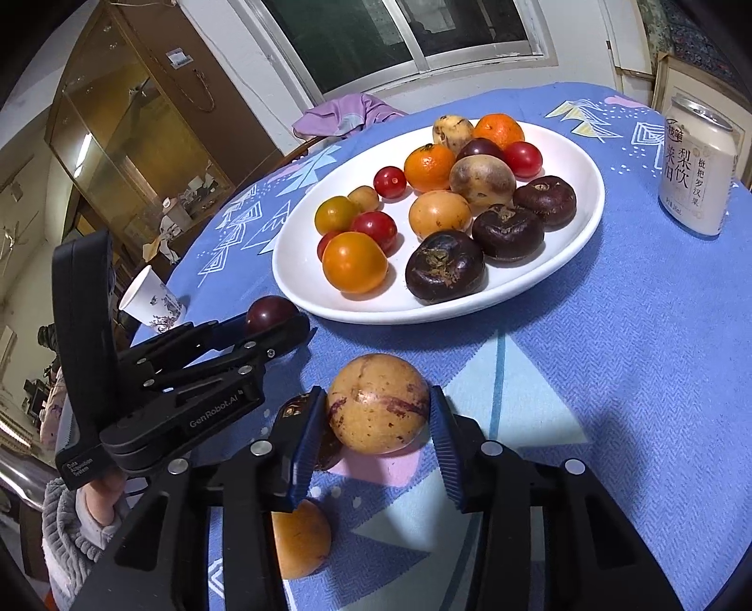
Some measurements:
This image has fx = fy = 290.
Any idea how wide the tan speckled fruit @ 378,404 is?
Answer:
0.041 m
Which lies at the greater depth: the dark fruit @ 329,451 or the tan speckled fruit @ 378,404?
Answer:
The dark fruit
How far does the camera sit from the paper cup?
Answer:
0.279 m
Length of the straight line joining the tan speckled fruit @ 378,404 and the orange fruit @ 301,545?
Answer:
0.074 m
